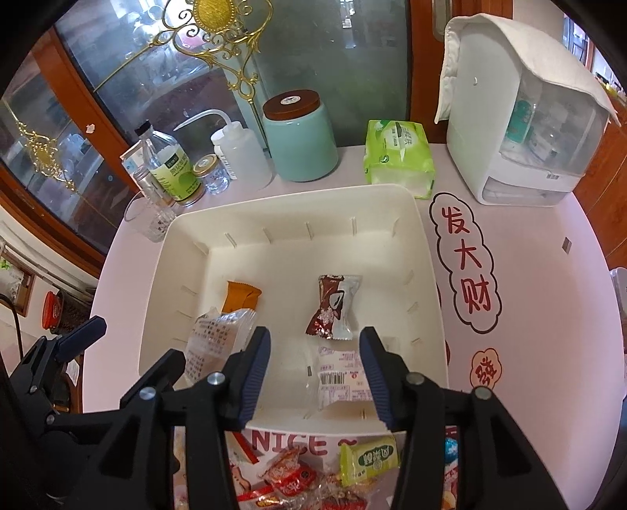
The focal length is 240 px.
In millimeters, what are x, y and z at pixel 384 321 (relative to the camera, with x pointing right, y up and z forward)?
(82, -59, 266)

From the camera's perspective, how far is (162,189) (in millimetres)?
381

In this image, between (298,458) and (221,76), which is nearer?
(298,458)

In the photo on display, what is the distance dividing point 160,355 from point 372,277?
0.926ft

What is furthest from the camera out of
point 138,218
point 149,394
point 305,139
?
point 138,218

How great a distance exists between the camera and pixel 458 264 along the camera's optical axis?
0.914ft

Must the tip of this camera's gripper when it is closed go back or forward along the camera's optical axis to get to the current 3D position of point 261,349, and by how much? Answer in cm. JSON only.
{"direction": "back", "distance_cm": 2.8}

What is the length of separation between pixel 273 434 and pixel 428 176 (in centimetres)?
38.8

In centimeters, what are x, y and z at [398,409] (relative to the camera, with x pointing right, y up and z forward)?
(2.6, -4.4, 6.3)

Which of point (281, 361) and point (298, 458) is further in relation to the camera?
point (281, 361)

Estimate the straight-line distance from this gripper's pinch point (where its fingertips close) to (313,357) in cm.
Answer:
14.8

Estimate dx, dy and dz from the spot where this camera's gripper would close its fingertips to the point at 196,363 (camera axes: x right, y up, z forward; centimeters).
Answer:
(-10.8, -4.8, 5.9)

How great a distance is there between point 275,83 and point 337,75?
108mm

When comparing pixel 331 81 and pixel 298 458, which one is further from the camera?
pixel 331 81

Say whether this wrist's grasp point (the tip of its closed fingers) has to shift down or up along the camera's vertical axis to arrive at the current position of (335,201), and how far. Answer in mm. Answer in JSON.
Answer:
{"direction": "up", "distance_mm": 116}

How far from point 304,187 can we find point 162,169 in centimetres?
25.5

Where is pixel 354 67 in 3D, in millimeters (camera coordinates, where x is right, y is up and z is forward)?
(67, 342, 294)

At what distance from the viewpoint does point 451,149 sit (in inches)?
13.08

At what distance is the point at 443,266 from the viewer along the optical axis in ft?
0.924

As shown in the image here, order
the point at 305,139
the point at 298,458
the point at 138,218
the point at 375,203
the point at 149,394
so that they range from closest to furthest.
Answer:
1. the point at 149,394
2. the point at 298,458
3. the point at 375,203
4. the point at 305,139
5. the point at 138,218

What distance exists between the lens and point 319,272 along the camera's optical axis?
1.010 ft

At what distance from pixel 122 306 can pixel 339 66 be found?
58.9cm

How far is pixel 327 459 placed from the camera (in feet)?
0.684

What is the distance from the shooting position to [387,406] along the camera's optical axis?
67mm

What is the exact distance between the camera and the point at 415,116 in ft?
1.181

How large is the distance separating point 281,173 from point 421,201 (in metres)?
0.233

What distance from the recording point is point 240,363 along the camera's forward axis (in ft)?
0.285
